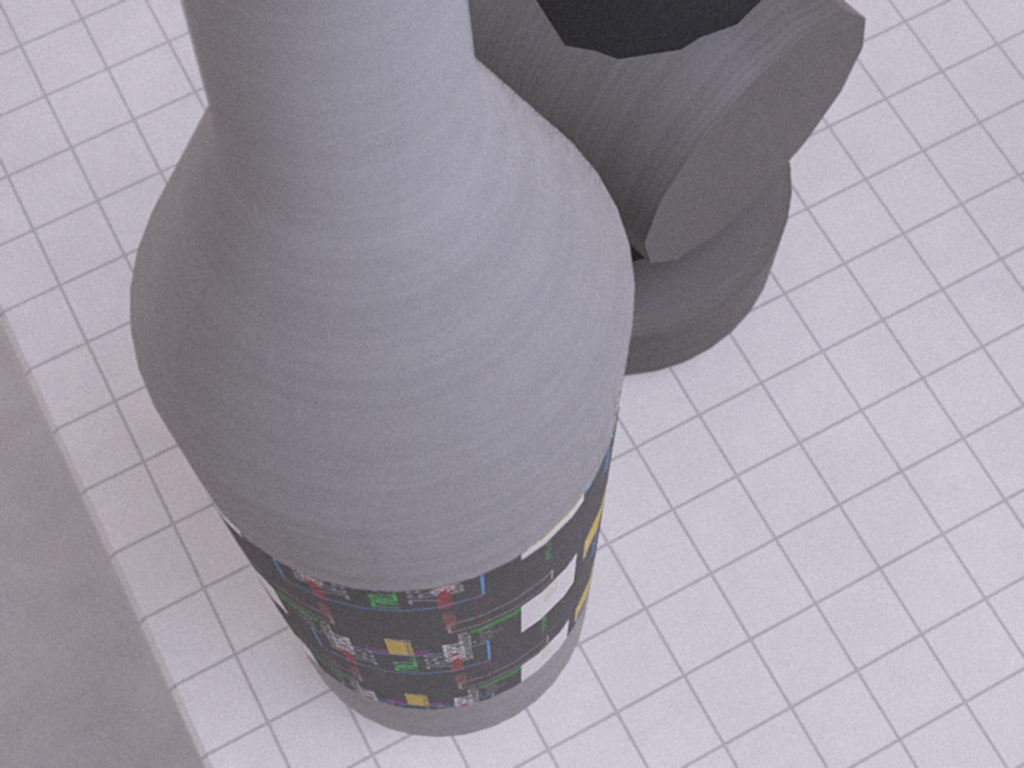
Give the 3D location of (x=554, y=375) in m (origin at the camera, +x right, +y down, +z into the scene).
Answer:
(0.006, -0.001, 0.220)

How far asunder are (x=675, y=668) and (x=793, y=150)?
13.3cm

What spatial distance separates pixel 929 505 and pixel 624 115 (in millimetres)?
154

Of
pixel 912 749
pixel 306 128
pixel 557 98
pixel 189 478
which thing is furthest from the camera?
pixel 189 478

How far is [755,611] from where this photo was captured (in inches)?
16.17

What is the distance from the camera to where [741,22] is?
32.2cm

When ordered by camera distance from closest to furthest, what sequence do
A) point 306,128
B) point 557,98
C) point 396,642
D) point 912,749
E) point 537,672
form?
point 306,128
point 396,642
point 557,98
point 537,672
point 912,749

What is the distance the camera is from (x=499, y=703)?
375 millimetres

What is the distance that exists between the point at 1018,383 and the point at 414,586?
235 millimetres

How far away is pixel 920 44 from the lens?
0.472 m

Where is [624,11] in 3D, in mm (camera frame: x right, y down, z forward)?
(22, -73, 314)

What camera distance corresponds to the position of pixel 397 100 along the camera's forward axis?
0.167 m

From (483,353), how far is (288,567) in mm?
71

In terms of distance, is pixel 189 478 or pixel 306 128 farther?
pixel 189 478

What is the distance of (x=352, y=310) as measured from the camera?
0.643ft

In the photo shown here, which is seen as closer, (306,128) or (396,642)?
(306,128)

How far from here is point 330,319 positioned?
0.197m

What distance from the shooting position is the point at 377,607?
0.271m

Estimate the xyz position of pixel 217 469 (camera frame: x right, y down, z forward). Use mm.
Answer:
(-42, 12, 228)

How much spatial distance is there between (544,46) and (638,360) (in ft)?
0.364

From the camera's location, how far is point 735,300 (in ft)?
1.349

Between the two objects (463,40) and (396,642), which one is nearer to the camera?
(463,40)

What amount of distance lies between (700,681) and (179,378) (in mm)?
218
